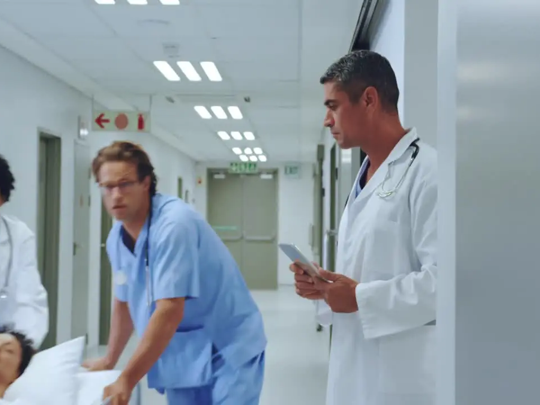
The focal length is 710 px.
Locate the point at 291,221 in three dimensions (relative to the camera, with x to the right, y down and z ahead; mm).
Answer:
(528, 459, 17363)

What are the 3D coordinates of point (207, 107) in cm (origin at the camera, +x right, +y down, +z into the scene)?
(-77, -117, 882)

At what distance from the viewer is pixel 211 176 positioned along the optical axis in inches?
672

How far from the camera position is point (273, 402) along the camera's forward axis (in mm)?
5664

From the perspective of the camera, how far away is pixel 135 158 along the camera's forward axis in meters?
2.23

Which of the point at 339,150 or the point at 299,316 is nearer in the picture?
the point at 339,150

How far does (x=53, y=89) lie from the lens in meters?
6.84

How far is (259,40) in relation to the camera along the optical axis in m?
5.42

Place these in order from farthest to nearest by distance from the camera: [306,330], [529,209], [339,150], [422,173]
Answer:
[306,330] > [339,150] > [422,173] > [529,209]

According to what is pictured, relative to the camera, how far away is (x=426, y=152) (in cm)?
184

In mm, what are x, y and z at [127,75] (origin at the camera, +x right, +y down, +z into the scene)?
(-1364, -1218, 6804)

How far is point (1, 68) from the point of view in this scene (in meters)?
5.62

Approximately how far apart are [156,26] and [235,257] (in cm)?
1131

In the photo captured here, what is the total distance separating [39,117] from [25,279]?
12.0ft

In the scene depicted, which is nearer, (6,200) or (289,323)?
(6,200)

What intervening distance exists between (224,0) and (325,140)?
252 inches

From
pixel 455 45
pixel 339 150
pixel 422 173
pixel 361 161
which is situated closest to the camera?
pixel 455 45

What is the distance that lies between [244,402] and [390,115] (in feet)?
3.50

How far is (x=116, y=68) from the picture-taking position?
652 cm

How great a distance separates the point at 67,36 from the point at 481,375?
4861 mm

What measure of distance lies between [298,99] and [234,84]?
45.8 inches

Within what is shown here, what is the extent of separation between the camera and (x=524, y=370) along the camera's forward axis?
0.89 metres

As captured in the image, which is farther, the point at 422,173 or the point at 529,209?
the point at 422,173
